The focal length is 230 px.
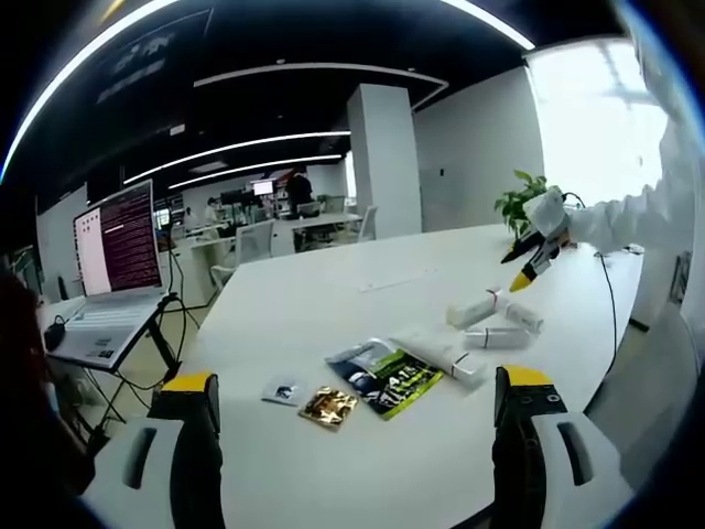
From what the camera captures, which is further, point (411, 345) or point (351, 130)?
point (351, 130)

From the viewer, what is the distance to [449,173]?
3.227m

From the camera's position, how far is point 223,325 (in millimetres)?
513

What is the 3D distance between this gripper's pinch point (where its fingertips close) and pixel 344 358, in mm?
275

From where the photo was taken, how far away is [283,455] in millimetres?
201

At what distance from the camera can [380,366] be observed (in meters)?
0.349

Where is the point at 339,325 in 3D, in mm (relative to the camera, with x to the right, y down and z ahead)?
(-38, 128, 489)

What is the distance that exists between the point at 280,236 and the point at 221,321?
6.241 ft

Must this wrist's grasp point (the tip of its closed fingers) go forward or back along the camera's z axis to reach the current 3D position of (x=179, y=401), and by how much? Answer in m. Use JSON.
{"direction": "back", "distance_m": 0.063}

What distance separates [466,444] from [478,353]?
182 millimetres

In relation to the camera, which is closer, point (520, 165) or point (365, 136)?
point (520, 165)

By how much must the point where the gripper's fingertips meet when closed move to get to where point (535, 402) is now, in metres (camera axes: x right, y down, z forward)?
(0.070, 0.001, -0.067)

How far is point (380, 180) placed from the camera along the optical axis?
2897 mm

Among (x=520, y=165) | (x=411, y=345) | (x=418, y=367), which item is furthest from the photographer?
(x=520, y=165)

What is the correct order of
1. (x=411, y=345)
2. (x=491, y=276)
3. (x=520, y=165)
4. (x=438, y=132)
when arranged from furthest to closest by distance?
(x=438, y=132) → (x=520, y=165) → (x=491, y=276) → (x=411, y=345)

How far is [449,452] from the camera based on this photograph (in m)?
0.187

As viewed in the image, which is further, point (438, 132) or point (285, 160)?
point (285, 160)

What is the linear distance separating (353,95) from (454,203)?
7.433 ft

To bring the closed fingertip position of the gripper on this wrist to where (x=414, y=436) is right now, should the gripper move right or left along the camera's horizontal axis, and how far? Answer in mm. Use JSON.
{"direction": "right", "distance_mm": 71}

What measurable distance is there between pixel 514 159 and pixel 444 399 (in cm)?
290.9

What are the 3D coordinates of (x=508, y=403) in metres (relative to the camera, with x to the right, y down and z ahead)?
(0.059, 0.054, 0.066)

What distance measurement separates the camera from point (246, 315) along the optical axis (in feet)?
1.834

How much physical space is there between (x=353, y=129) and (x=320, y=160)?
2310mm

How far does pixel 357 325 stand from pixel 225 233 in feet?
8.051

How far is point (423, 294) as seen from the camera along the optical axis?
1.939 ft

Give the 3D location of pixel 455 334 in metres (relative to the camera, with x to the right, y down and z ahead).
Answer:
(0.187, 0.131, 0.407)

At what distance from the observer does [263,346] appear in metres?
0.428
